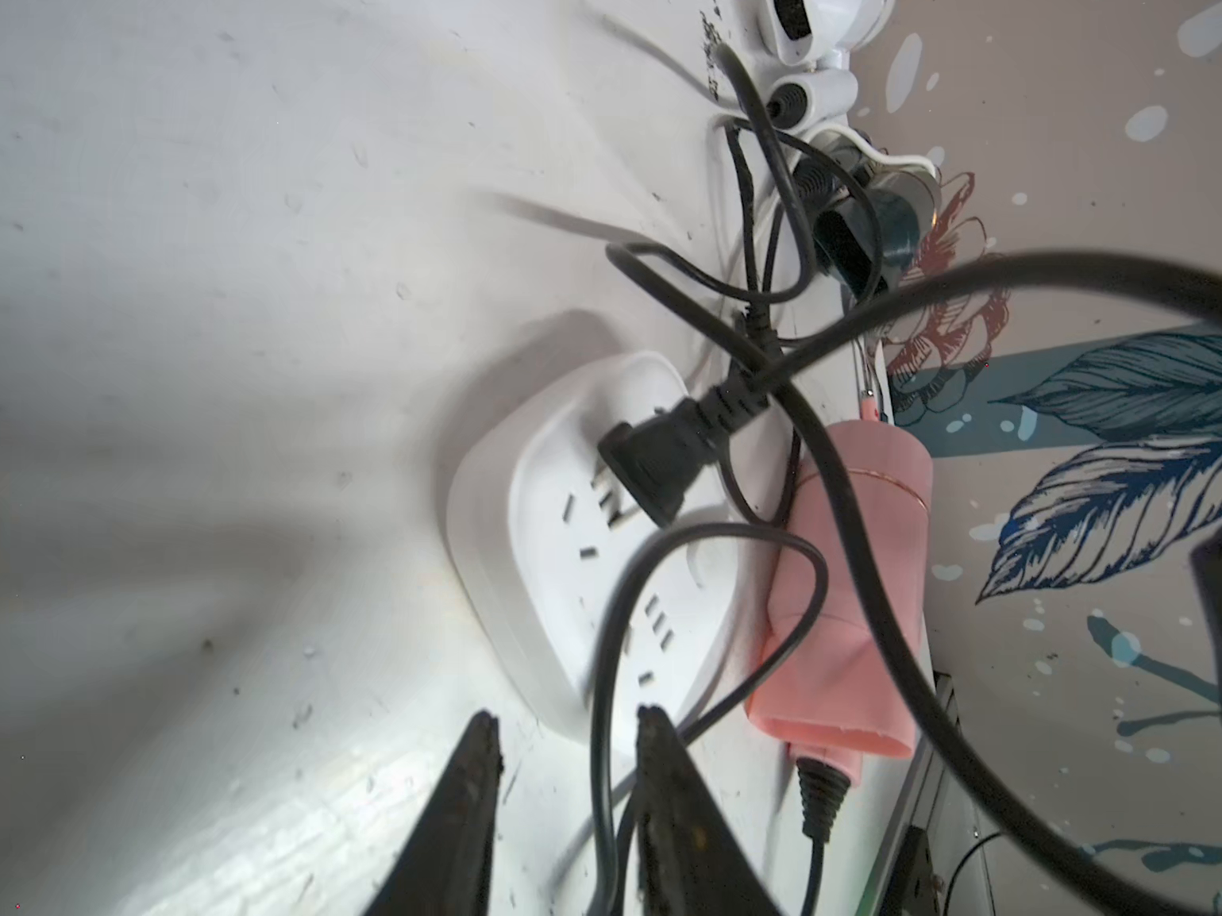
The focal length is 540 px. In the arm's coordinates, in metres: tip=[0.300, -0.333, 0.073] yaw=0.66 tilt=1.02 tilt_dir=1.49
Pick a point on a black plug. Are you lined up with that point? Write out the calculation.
Black plug: at (657, 454)
Where the gripper would land, going straight down: (397, 682)
Error right in the image ≈ 0.035 m
Error up in the image ≈ 0.051 m
Image right, in the arm's axes = (cos(yaw), sin(yaw)) = (cos(0.66), sin(0.66)) = (0.790, 0.613)
Image up, in the arm's axes = (-sin(yaw), cos(yaw)) = (-0.613, 0.790)
Move = error right × image right + error up × image up = 0.035 × (0.790, 0.613) + 0.051 × (-0.613, 0.790) = (-0.004, 0.062) m
Target = tip + move = (0.300, -0.333) + (-0.004, 0.062) = (0.296, -0.271) m
Distance to move = √((-0.004)² + 0.062²) = 0.062 m
Lined up (within 0.02 m)? 0.062 ≥ 0.02, so no
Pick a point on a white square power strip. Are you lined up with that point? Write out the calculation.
White square power strip: at (545, 524)
Where the gripper would land, going straight down: (397, 682)
Error right in the image ≈ 0.019 m
Error up in the image ≈ 0.036 m
Image right, in the arm's axes = (cos(yaw), sin(yaw)) = (cos(0.66), sin(0.66)) = (0.790, 0.613)
Image up, in the arm's axes = (-sin(yaw), cos(yaw)) = (-0.613, 0.790)
Move = error right × image right + error up × image up = 0.019 × (0.790, 0.613) + 0.036 × (-0.613, 0.790) = (-0.007, 0.040) m
Target = tip + move = (0.300, -0.333) + (-0.007, 0.040) = (0.293, -0.293) m
Distance to move = √((-0.007)² + 0.040²) = 0.041 m
Lined up (within 0.02 m)? 0.041 ≥ 0.02, so no
